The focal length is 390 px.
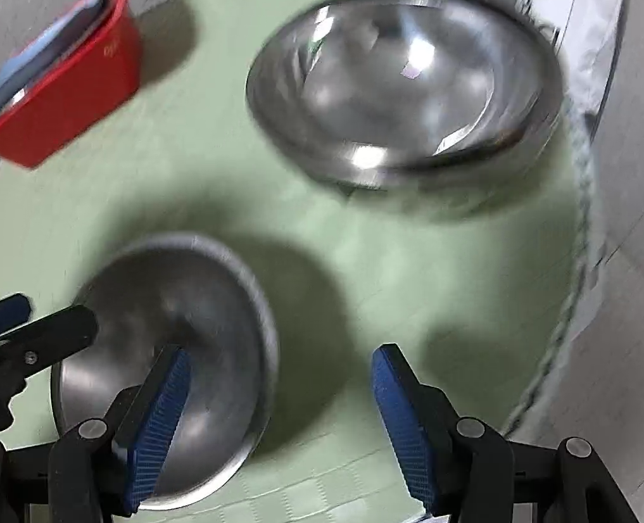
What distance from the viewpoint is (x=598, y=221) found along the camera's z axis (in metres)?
0.165

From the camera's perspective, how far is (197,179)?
9.32 inches

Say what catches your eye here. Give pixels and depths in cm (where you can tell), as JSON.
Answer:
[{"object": "large steel bowl", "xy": [406, 83], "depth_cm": 16.0}, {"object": "smaller steel bowl", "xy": [190, 340]}, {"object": "red bin", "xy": [65, 100], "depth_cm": 26.5}]

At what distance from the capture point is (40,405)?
0.636 feet

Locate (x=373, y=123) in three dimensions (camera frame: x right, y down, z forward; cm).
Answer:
(2.2, -5.7, 15.6)

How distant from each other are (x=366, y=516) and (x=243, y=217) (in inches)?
6.51

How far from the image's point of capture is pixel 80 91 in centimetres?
26.7

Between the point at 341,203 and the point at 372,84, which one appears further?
the point at 341,203

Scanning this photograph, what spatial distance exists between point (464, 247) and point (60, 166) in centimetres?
34.8

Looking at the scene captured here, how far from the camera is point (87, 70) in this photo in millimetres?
252

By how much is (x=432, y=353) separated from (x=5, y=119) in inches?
14.29

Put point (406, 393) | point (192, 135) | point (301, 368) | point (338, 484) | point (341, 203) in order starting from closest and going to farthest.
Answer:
point (406, 393)
point (338, 484)
point (301, 368)
point (341, 203)
point (192, 135)

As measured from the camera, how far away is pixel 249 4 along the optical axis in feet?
1.089

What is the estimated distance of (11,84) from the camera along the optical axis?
22.1 cm

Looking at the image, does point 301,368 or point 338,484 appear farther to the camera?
point 301,368

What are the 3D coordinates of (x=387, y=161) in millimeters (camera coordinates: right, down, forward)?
(23, -35, 131)

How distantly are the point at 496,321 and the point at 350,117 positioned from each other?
10.8 cm

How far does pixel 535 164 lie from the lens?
18.2cm
